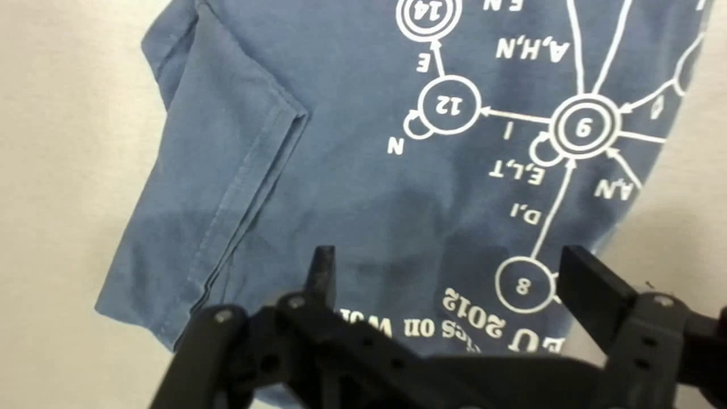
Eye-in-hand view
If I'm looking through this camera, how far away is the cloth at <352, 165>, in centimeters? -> around 21.9 centimeters
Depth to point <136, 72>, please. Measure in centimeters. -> around 23.7 centimeters
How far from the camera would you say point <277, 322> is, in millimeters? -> around 112 millimeters
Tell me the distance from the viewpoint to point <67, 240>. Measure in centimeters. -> around 27.5 centimeters
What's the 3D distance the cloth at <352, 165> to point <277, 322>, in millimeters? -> around 120 millimeters
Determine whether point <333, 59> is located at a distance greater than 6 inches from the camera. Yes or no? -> yes
